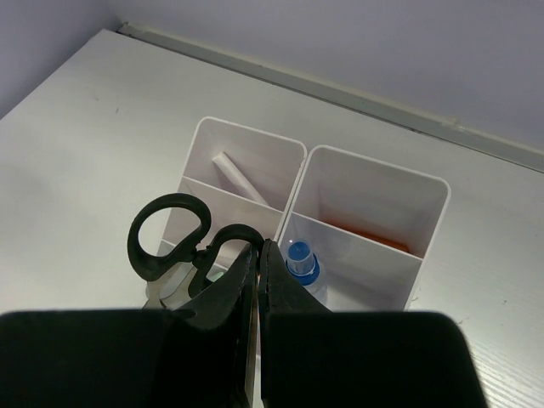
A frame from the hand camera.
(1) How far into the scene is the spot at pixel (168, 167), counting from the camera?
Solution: 0.425 m.
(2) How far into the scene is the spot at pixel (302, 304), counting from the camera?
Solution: 0.081 m.
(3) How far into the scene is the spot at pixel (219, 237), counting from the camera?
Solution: 0.137 m.
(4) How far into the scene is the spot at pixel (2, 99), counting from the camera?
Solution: 0.539 m.
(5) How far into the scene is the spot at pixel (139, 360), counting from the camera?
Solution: 0.030 m.
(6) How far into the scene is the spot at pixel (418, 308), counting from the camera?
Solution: 0.302 m.
